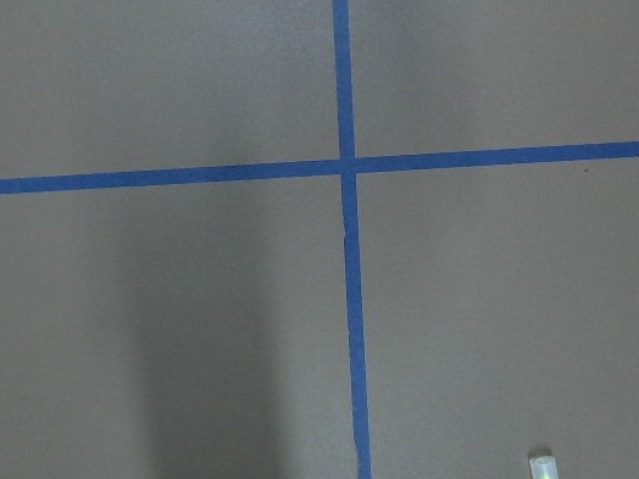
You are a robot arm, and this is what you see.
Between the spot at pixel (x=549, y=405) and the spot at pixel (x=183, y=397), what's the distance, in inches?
Approx. 9.4 in.

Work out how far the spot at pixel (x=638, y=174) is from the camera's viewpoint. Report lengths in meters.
Approx. 0.363 m.

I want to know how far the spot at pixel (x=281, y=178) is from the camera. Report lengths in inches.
Approx. 14.6 in.

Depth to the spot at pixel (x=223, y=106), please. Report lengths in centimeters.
Approx. 37.2 cm.

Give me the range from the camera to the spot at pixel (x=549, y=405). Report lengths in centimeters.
Approx. 36.4 cm.

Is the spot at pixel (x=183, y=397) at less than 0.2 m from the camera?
No.

